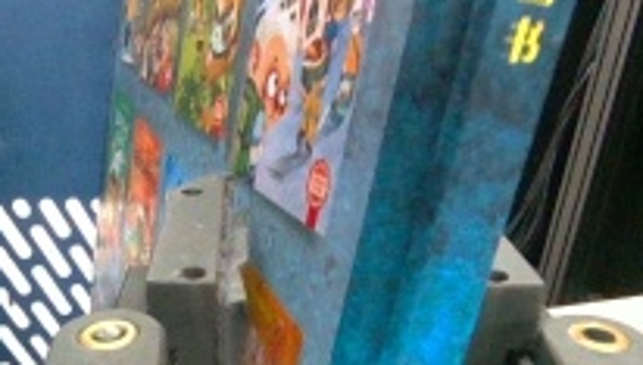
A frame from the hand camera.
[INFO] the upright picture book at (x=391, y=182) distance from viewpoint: 0.068m
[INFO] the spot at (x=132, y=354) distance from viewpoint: 0.071m
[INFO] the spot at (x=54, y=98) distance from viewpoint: 0.269m
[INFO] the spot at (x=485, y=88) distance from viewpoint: 0.065m
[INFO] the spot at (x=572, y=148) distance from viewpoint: 1.571m
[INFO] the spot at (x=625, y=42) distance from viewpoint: 1.449m
